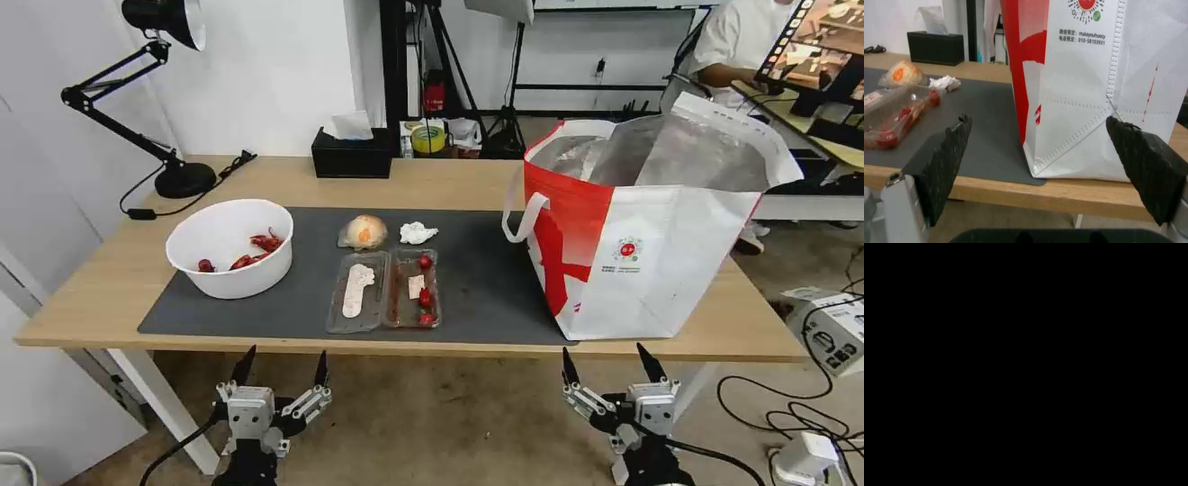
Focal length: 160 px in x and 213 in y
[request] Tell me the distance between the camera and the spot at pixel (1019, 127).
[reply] Approximately 28.7 cm.
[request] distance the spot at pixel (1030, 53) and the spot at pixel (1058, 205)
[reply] Approximately 17.6 cm.
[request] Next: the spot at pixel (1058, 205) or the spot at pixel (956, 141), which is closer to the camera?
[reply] The spot at pixel (956, 141).
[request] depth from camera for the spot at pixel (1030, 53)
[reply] Approximately 23.1 cm.
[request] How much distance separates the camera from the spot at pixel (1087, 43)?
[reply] Approximately 20.9 cm.
